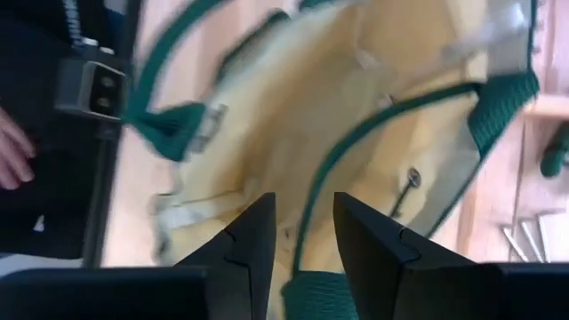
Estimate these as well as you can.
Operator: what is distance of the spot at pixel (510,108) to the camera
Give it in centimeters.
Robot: Approx. 11.5 centimeters.
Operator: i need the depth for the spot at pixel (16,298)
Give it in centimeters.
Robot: Approx. 3.5 centimeters.
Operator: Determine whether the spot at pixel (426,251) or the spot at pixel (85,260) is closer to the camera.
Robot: The spot at pixel (426,251).
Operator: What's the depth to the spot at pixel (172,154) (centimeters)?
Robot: Approx. 11.8 centimeters.
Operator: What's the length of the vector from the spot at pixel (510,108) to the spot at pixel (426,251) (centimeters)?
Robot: Approx. 9.0 centimeters.
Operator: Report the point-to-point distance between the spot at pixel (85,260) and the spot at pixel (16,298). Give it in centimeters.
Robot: Approx. 29.8 centimeters.
